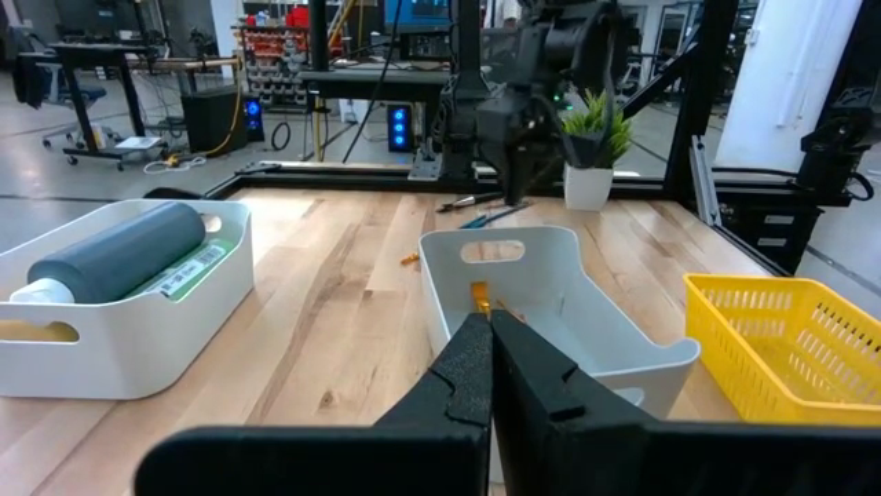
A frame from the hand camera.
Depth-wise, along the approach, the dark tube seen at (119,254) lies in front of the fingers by 21.9 centimeters.
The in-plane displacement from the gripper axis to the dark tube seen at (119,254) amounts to 26.0 centimeters to the left and 6.1 centimeters down.
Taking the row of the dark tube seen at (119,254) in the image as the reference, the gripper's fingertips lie below it.
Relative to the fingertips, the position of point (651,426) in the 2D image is lower.
